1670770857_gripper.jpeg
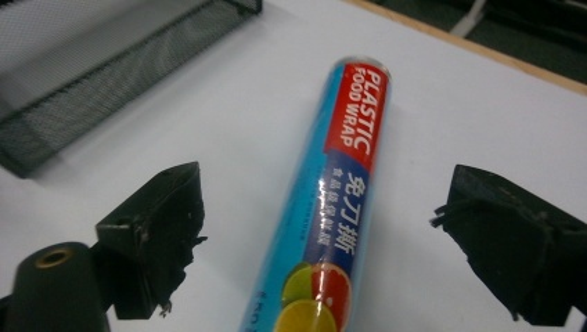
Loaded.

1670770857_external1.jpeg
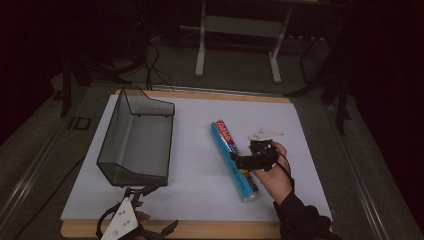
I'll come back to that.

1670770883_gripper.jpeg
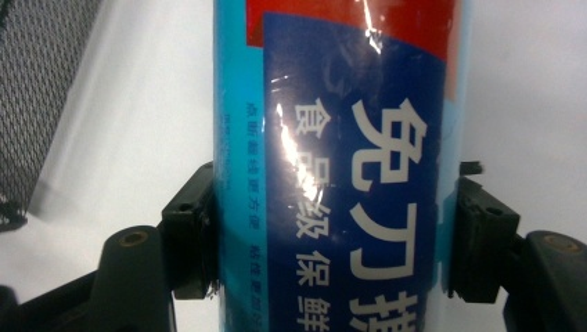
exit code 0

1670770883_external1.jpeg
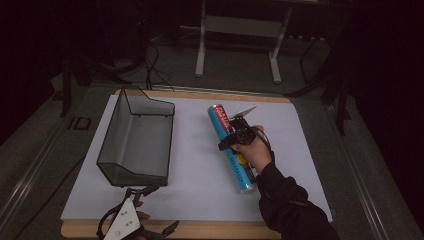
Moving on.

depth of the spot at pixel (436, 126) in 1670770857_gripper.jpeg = 287 mm
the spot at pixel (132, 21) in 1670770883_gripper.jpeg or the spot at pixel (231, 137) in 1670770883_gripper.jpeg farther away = the spot at pixel (132, 21) in 1670770883_gripper.jpeg
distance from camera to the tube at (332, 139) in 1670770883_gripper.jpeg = 53 mm
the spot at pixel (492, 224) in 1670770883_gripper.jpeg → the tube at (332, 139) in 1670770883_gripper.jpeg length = 44 mm
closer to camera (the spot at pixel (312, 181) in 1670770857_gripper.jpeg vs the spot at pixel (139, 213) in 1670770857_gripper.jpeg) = the spot at pixel (139, 213) in 1670770857_gripper.jpeg
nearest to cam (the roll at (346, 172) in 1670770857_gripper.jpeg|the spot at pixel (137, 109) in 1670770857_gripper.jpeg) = the roll at (346, 172) in 1670770857_gripper.jpeg
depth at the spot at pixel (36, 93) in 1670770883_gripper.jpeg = 193 mm
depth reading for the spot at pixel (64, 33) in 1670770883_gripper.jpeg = 195 mm
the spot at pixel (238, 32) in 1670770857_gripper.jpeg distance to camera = 362 mm
